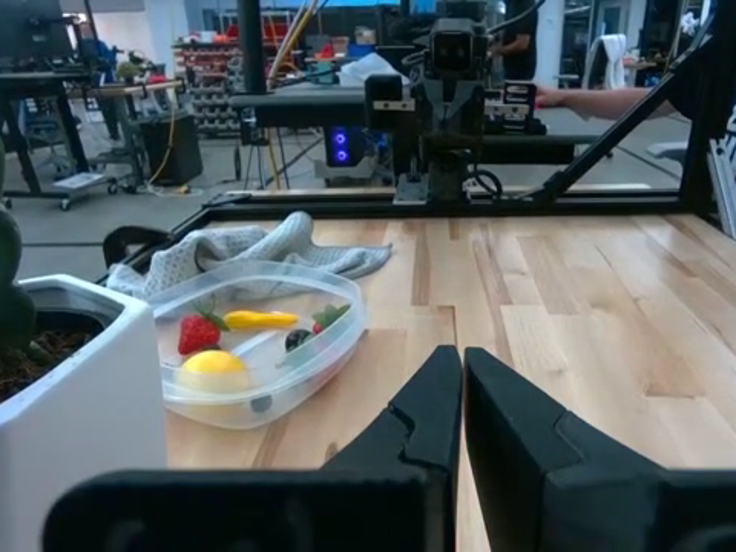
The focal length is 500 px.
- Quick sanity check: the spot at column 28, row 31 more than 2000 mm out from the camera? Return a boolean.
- true
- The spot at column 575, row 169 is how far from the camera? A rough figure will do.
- Roughly 78 cm from the viewpoint.
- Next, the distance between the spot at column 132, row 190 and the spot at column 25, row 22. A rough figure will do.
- Roughly 140 cm.
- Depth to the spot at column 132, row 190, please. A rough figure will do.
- The camera is 463 cm from the spot at column 132, row 190.
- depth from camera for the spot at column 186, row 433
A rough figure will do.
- Around 36 cm.
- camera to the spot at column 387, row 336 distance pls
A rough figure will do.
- Roughly 47 cm from the viewpoint.
